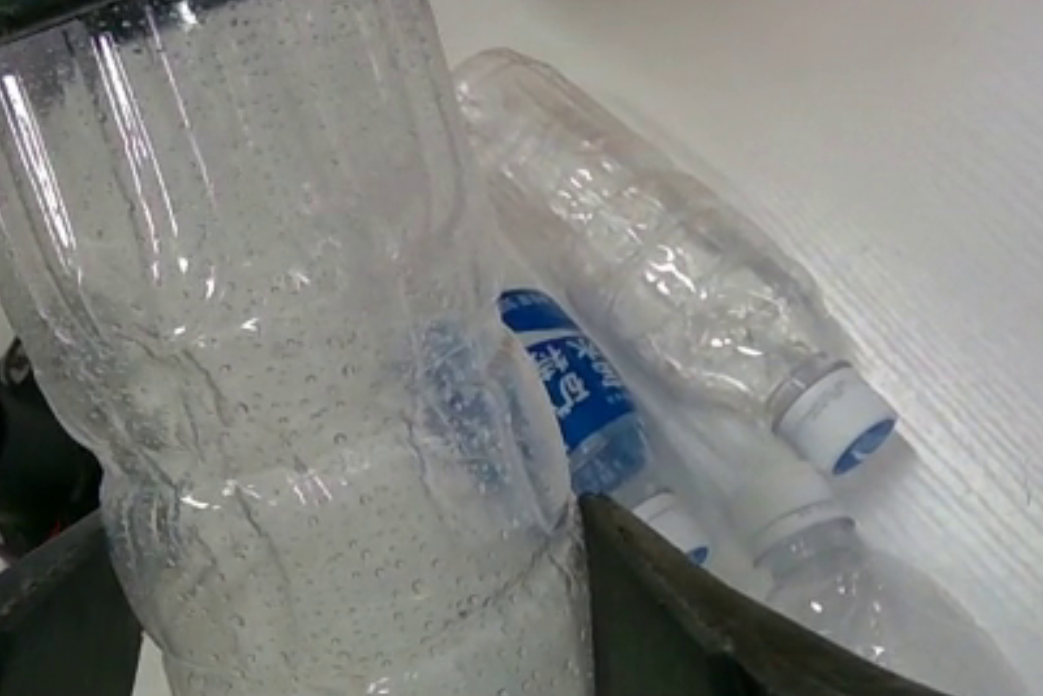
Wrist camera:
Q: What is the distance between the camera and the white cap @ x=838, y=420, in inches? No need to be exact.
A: 12 in.
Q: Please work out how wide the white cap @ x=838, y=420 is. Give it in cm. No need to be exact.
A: 3 cm.
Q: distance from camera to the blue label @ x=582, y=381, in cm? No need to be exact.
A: 34 cm.
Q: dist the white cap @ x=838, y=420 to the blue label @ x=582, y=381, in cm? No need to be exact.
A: 8 cm.
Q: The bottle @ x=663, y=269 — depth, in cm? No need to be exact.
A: 37 cm.
